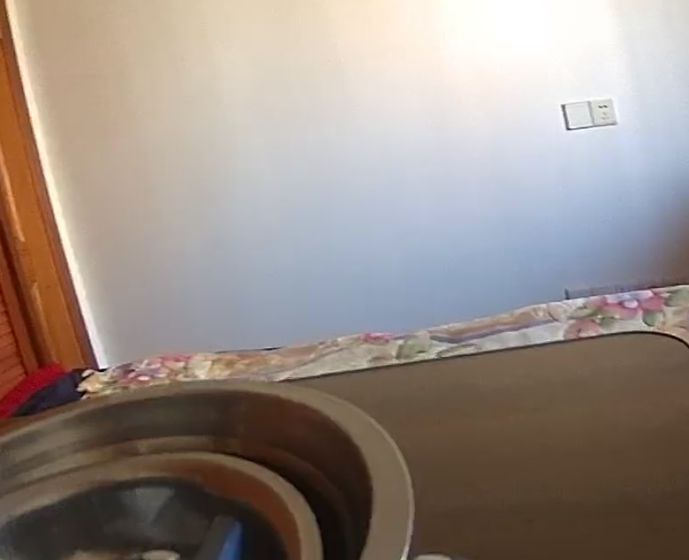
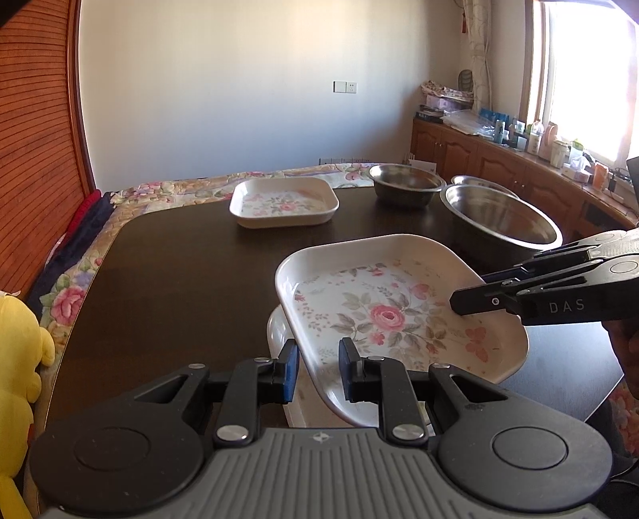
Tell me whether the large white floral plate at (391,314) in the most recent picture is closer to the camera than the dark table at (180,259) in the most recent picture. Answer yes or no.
yes

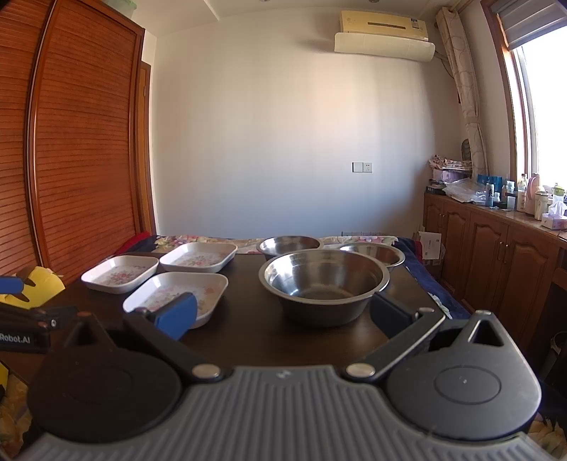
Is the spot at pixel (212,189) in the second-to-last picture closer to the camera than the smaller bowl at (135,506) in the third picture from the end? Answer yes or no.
no

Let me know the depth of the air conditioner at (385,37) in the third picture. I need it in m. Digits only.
1.46

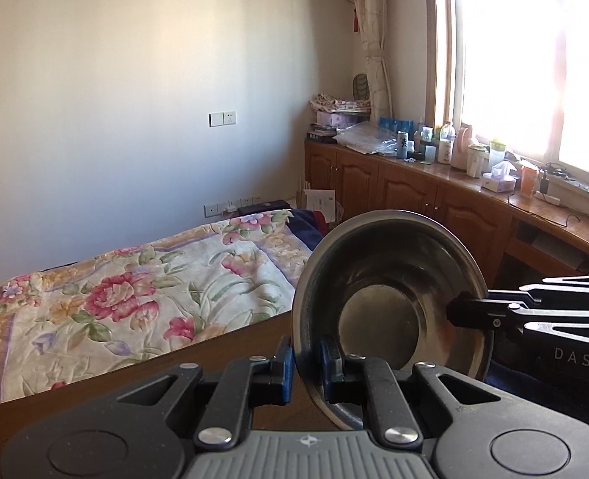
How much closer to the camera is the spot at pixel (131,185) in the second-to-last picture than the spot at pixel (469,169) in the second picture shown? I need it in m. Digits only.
0.34

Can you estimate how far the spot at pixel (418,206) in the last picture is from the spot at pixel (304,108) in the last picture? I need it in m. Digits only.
1.07

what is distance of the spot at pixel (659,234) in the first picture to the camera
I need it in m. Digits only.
1.84

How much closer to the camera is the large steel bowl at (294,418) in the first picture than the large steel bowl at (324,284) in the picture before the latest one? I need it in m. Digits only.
0.23

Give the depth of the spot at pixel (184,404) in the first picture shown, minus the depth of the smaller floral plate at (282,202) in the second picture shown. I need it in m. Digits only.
-0.24

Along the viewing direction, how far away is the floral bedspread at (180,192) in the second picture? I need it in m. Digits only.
1.11

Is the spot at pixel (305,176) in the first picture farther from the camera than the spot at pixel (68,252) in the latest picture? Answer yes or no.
yes

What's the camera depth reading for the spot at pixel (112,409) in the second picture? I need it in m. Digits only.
0.06

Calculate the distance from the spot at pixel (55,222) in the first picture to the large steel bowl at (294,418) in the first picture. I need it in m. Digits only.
2.30

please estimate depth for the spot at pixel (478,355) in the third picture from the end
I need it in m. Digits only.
0.17

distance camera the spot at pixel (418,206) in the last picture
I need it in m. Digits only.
1.32

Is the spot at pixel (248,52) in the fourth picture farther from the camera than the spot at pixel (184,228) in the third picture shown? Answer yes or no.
no

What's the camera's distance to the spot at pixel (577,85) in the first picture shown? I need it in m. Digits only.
1.82

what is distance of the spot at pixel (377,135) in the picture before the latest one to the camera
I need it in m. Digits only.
1.90

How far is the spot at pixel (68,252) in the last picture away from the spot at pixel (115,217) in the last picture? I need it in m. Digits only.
0.38

